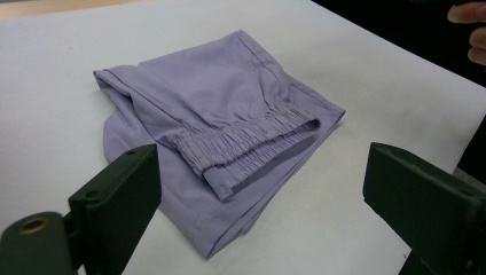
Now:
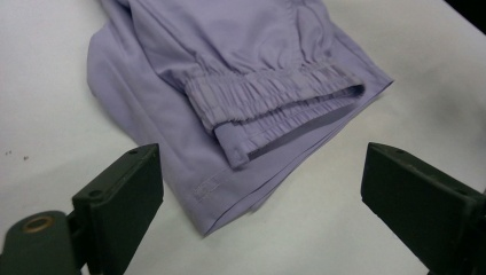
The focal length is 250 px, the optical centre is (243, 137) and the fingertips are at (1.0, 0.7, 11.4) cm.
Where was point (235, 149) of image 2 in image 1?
[221, 186]
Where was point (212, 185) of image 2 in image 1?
[207, 216]
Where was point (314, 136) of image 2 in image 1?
[287, 166]
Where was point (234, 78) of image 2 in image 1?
[214, 133]
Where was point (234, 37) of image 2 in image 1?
[211, 102]
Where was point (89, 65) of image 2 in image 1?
[105, 143]
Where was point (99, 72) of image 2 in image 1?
[112, 146]
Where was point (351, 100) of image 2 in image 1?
[311, 132]
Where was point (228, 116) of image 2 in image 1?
[212, 161]
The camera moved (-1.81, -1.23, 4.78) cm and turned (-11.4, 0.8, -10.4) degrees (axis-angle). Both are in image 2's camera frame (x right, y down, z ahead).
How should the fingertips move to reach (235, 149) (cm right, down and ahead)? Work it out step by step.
In image 1: (221, 186)
Lens distortion: small
Without the rotation = (221, 186) rotated by (11.4, -0.8, 10.4) degrees = (214, 131)
Disparity in x = 214 - 235 = -21 px
Pixels from centre = 214 - 243 = -29 px
Depth = (focal length * move right - pixels from centre * move ahead) / disparity = (250 * (-1.81) - (-29) * 4.78) / (-21) = (-452.5 - (-138.62)) / (-21) = -313.88 / (-21) = 14.9 cm
Right of the camera = (x - centre x) * depth / focal length = (235 - 243) * 14.9 / 250 = -0.5 cm
Down from the camera = (y - centre y) * depth / focal length = (149 - 137) * 14.9 / 250 = 0.7 cm
Offset = (right, down, depth) - fingertips = (-0.5, 0.7, 14.9) - (1.0, 0.7, 11.4) = (-1.5, 0.0, 3.5) cm
Between the fingers? no
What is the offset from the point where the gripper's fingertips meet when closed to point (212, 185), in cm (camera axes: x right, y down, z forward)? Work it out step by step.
In image 1: (207, 216)
Lens distortion: small
Without the rotation = (207, 216) rotated by (11.4, -0.8, 10.4) degrees = (196, 157)
Disparity in y = 157 - 185 = -28 px
Pixels from centre = 157 - 137 = 20 px
Depth = (focal length * move down - pixels from centre * move ahead) / disparity = (250 * (-1.23) - 20 * 4.78) / (-28) = (-307.5 - 95.6) / (-28) = -403.1 / (-28) = 14.4 cm
Right of the camera = (x - centre x) * depth / focal length = (212 - 243) * 14.4 / 250 = -1.8 cm
Down from the camera = (y - centre y) * depth / focal length = (185 - 137) * 14.4 / 250 = 2.8 cm
Offset = (right, down, depth) - fingertips = (-1.8, 2.8, 14.4) - (1.0, 0.7, 11.4) = (-2.8, 2.1, 3.0) cm
Between the fingers? no
